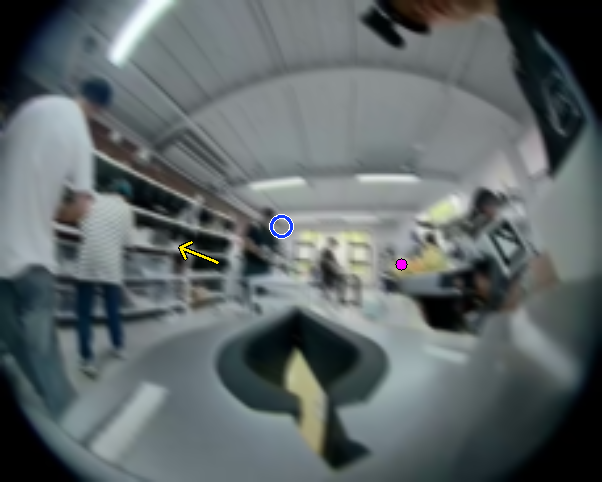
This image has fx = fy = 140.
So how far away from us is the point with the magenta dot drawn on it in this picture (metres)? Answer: 0.31
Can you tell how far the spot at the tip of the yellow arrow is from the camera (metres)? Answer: 1.91
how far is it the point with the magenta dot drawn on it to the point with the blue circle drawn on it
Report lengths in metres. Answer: 5.62
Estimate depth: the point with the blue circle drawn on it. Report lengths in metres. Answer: 5.83
